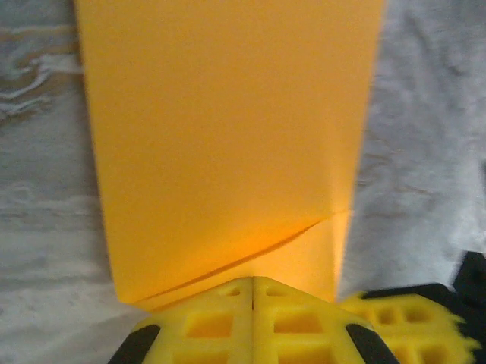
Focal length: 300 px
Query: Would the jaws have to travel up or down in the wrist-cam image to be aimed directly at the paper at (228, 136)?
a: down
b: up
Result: b
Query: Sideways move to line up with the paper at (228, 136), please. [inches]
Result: Left 0.2 inches.
